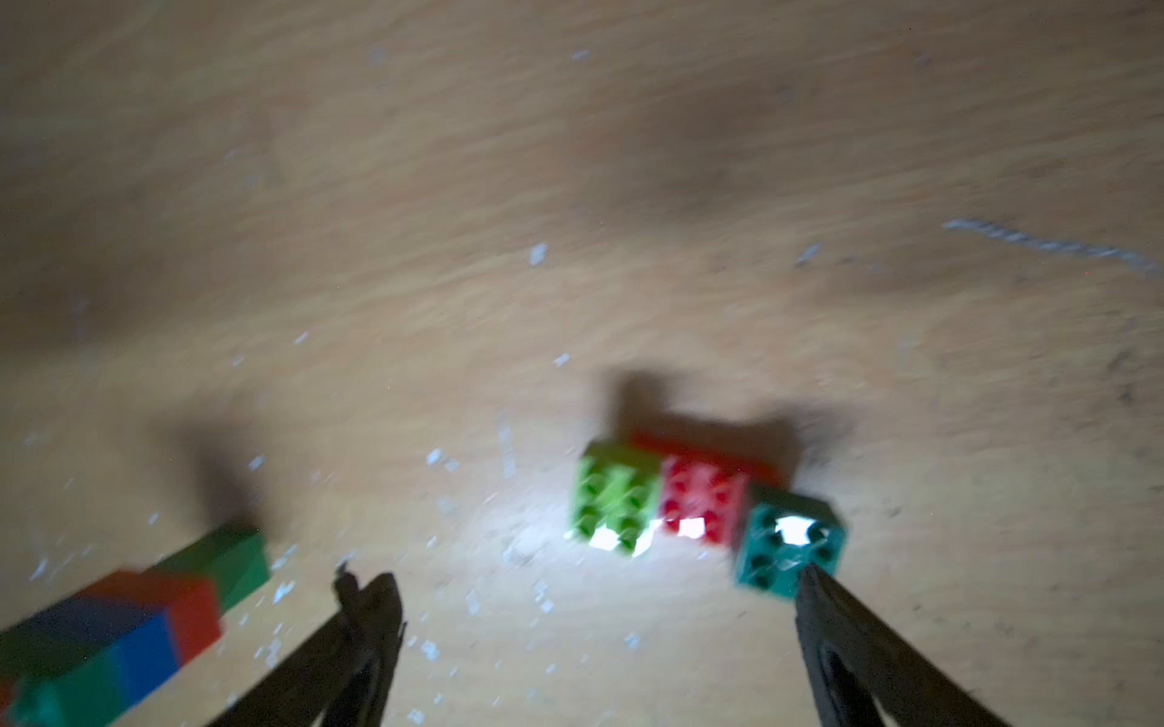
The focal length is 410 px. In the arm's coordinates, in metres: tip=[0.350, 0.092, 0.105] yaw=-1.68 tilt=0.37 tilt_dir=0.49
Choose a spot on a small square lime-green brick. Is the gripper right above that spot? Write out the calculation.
Small square lime-green brick: pixel (620, 473)
Going straight down, the gripper lands at: (623, 484)
Gap right in the image ≈ -0.001 m
Gap up in the image ≈ 0.004 m
Image right, in the arm's axes = (cos(yaw), sin(yaw)) = (cos(-1.68), sin(-1.68)) = (-0.109, -0.994)
Image up, in the arm's axes = (-sin(yaw), cos(yaw)) = (0.994, -0.109)
Move = gap right * image right + gap up * image up = -0.001 * (-0.109, -0.994) + 0.004 * (0.994, -0.109) = (0.004, 0.001) m
Target = tip + move = (0.350, 0.092) + (0.004, 0.001) = (0.354, 0.093) m
Length of the move = sqrt(0.004^2 + 0.001^2) = 0.004 m
Lined up (within 0.02 m)? 0.004 < 0.02, so yes
